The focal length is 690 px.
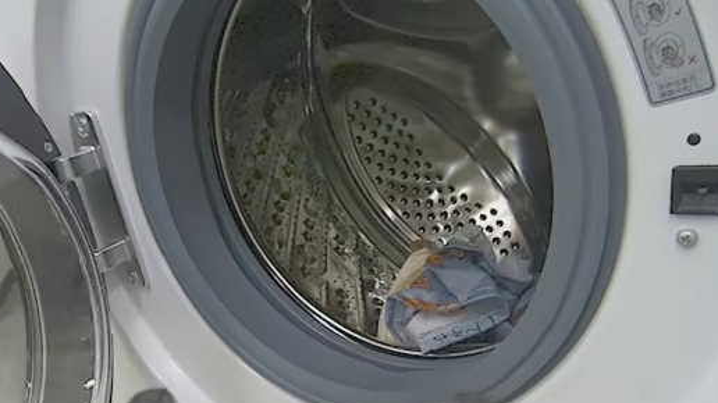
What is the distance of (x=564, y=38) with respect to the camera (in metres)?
0.314

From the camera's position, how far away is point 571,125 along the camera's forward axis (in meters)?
0.324

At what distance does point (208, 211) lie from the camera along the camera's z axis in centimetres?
51.2

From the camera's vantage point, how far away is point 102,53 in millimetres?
455

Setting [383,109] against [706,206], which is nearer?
[706,206]

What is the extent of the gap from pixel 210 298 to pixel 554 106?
281mm

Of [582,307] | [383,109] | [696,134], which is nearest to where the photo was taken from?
[696,134]

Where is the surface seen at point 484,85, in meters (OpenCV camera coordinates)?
(0.117, -0.105, 0.669)

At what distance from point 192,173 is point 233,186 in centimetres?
4.7

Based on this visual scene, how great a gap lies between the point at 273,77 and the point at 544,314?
43.7cm

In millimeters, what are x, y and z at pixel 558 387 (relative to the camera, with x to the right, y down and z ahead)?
(110, 103, 373)

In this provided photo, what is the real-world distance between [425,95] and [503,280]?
264 millimetres

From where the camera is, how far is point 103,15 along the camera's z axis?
443 mm

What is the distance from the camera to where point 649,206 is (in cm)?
32.2

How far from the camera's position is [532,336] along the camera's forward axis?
0.369 meters

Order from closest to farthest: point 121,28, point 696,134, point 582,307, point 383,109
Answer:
point 696,134
point 582,307
point 121,28
point 383,109

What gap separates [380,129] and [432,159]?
63 mm

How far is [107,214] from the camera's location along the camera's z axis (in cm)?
49.7

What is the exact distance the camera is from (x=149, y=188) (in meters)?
0.477

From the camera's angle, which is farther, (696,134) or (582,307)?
(582,307)

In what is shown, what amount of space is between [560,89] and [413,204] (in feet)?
1.456

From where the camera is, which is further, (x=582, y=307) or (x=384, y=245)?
(x=384, y=245)

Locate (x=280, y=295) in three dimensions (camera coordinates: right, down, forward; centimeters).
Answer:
(-6.2, 7.6, 53.6)
